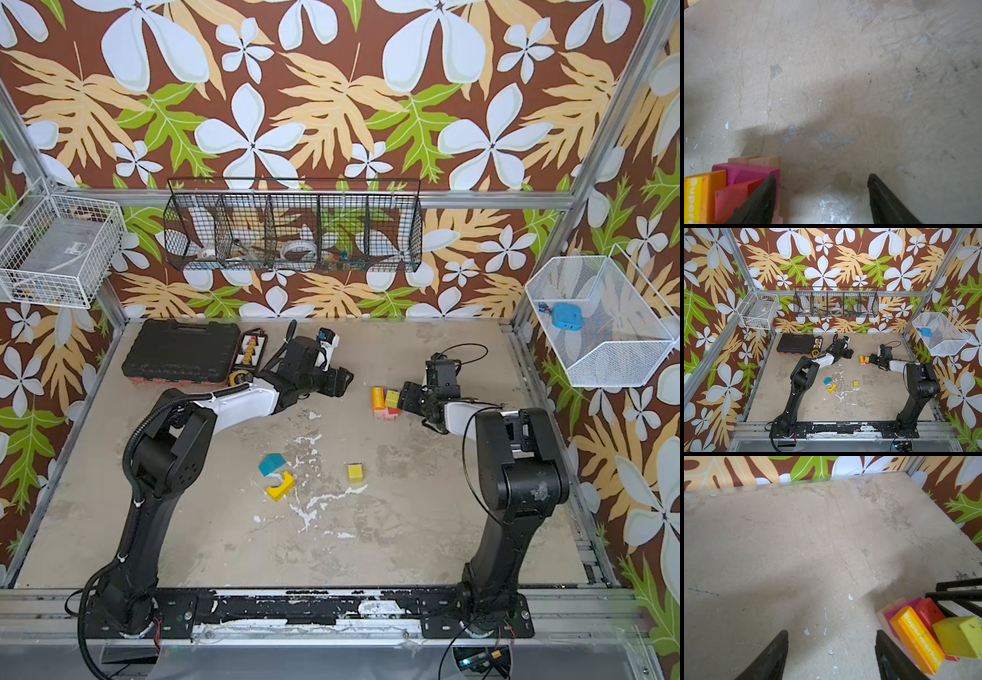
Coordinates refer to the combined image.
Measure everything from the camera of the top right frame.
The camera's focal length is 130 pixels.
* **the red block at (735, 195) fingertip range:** 2.2 in
